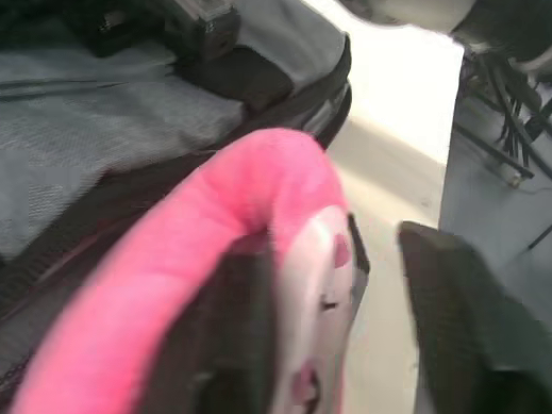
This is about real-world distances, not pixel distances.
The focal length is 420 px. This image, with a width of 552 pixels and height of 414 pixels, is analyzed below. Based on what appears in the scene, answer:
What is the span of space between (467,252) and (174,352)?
0.054 metres

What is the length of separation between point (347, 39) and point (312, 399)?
0.234m

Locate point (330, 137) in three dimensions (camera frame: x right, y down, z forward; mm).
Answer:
(31, -40, 240)

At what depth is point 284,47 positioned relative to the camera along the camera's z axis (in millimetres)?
205

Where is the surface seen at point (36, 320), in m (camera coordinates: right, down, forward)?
(-0.051, 0.024, 0.092)

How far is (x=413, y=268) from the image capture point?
92 millimetres

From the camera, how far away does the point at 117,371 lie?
6.7cm

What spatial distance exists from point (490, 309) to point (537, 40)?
0.152 meters

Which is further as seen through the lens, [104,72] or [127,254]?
[104,72]

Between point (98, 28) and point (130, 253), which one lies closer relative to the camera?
point (130, 253)

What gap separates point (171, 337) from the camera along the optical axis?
0.221ft

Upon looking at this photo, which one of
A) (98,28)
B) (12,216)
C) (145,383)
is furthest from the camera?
(98,28)

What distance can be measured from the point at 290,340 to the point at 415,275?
0.108 feet

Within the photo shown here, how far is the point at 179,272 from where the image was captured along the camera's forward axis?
7.9cm

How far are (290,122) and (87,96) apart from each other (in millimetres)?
88

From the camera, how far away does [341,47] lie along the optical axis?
0.248 metres

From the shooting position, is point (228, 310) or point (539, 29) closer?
point (228, 310)

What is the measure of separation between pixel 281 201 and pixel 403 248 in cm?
3.3

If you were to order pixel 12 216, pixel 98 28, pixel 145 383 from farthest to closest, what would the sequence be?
pixel 98 28
pixel 12 216
pixel 145 383

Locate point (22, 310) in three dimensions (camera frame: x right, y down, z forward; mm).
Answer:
(-53, 22, 91)

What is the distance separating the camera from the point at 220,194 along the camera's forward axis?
0.312 ft

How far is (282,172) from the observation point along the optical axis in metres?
0.093

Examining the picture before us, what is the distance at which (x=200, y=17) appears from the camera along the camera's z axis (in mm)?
110
